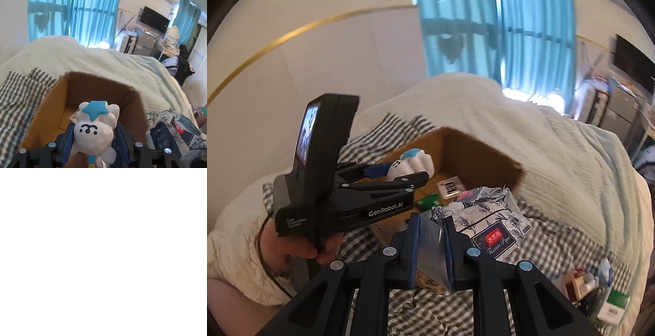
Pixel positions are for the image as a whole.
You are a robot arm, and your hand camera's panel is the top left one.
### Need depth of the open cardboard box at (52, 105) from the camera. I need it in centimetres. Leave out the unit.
21.3

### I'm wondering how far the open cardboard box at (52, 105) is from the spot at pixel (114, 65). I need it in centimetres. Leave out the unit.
49.6

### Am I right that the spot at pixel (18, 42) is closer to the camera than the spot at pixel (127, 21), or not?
Yes.

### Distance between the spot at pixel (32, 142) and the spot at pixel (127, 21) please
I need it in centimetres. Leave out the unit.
248.0

